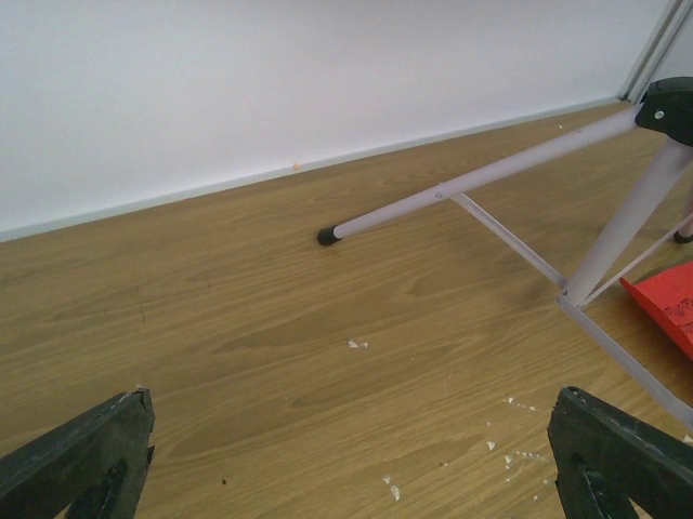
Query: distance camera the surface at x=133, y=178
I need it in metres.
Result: roughly 0.495 metres
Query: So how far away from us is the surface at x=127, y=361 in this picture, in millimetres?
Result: roughly 362 millimetres
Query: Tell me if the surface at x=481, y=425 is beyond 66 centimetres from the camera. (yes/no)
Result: no
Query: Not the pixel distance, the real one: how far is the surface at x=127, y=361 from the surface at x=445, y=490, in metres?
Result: roughly 0.278 metres
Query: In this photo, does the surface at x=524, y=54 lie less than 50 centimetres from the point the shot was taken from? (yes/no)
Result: no
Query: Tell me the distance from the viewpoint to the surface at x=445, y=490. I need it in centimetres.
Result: roughly 30.6 centimetres
